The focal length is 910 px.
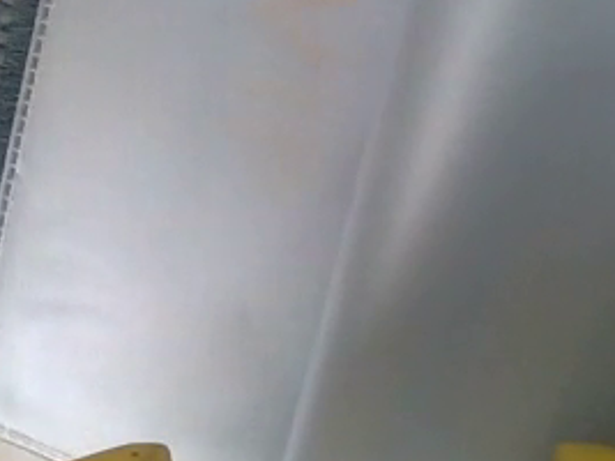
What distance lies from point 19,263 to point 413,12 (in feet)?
0.222

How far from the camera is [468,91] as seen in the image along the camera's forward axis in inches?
3.47

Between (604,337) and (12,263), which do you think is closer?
(604,337)

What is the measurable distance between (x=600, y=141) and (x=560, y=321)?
0.019m

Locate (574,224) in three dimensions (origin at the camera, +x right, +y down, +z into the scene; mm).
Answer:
(27, -1, 90)

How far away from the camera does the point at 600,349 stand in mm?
94

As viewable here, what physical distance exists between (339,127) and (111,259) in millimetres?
38

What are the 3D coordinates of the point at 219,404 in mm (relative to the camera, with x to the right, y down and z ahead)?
(-11, 22, 121)

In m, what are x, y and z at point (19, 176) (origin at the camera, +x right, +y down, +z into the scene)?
(-0.039, -0.008, 0.127)

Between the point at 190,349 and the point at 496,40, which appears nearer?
the point at 496,40

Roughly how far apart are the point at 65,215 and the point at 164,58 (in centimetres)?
2.7

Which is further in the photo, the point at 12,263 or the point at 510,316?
the point at 12,263

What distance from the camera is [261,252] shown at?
114mm

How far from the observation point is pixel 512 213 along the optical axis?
0.091 m

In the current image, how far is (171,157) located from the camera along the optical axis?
0.116m

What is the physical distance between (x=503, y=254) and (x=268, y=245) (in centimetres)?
3.3

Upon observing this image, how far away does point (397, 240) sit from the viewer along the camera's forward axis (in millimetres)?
96

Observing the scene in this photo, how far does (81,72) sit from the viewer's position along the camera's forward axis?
0.390 ft

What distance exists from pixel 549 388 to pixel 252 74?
50mm

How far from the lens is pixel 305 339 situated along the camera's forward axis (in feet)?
0.374

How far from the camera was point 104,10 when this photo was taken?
116 millimetres
